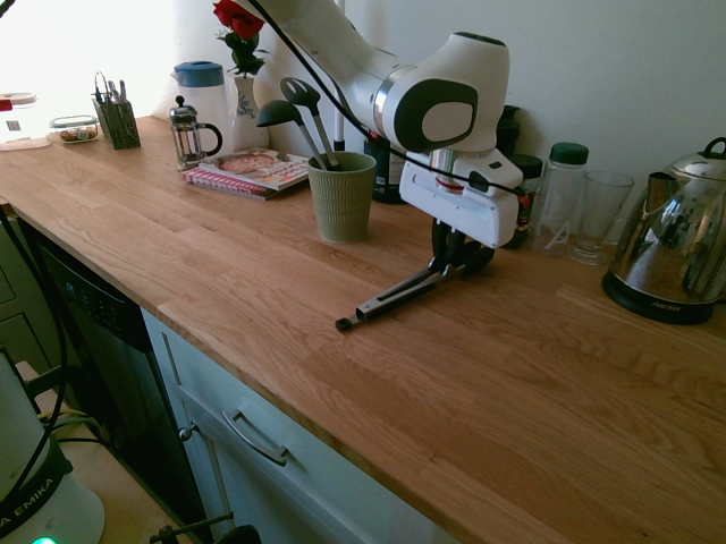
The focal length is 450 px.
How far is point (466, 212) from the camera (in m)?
0.63
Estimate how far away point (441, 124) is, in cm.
51.2
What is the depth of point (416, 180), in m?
0.69
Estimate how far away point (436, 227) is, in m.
0.70
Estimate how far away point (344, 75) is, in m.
0.56
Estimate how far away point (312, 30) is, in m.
0.50
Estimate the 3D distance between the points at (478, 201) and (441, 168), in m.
0.07
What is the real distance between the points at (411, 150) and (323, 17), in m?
0.17
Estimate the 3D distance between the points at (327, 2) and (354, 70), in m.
0.09
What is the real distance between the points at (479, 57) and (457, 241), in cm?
25.8
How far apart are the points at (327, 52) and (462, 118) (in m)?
0.18
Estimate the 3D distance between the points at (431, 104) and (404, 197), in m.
0.24
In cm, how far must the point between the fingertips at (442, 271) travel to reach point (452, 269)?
1.9
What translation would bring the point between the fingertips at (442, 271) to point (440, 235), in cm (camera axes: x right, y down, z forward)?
-1.1, -5.6, -4.1
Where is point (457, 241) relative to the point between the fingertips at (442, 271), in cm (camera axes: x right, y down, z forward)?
1.1, -4.4, -6.3
